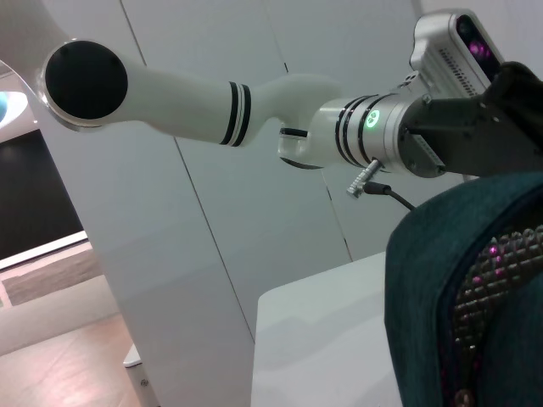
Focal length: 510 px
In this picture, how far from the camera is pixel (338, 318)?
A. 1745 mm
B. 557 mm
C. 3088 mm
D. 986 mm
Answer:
B
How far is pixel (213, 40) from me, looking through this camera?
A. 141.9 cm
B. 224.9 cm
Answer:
A
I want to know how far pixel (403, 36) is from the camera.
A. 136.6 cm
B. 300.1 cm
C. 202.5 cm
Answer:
A
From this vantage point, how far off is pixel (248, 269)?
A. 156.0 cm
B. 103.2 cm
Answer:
A
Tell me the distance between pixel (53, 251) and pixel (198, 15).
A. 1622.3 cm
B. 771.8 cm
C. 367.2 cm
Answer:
C
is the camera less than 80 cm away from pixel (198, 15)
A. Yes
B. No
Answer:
B
